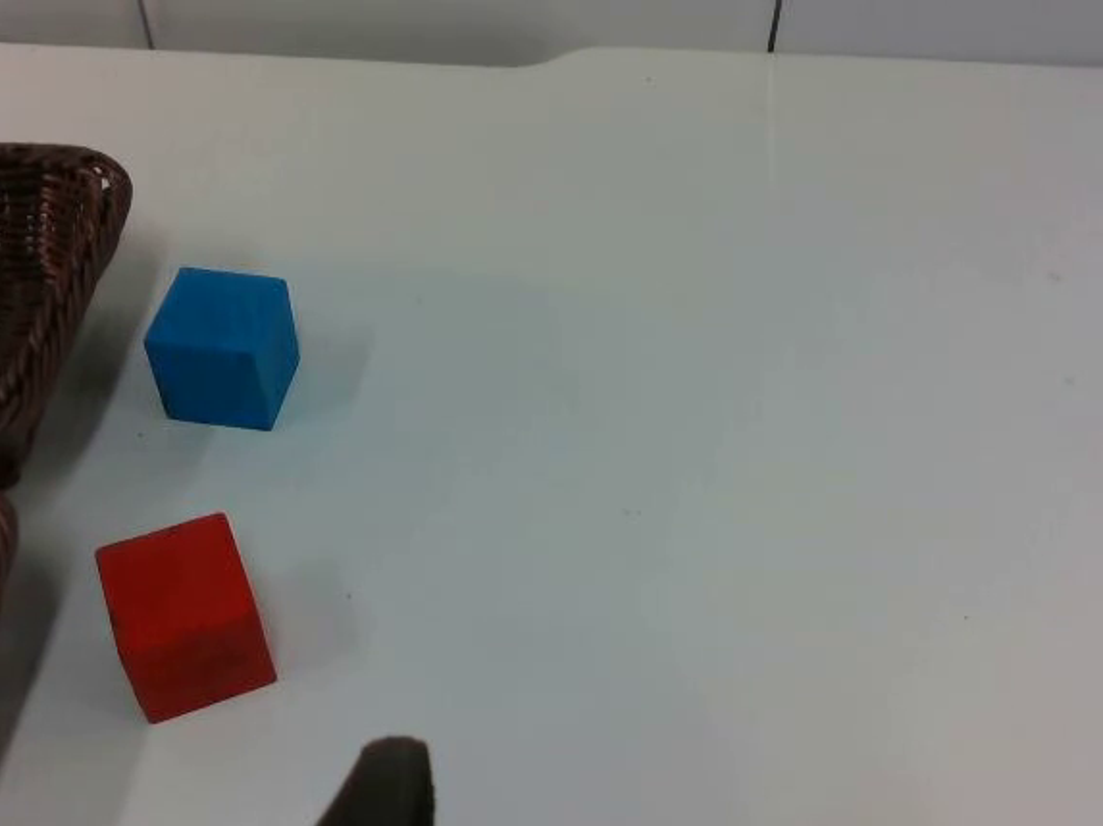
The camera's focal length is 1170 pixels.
> If detections are sorted by top-left-origin y in descending order, which comes first, the red cube at [183, 617] or the blue cube at [222, 347]?
the red cube
> Tearing strips off a print of this image starting at its bottom, which of the red cube at [183, 617] or the blue cube at [222, 347] is torn away first?
the red cube
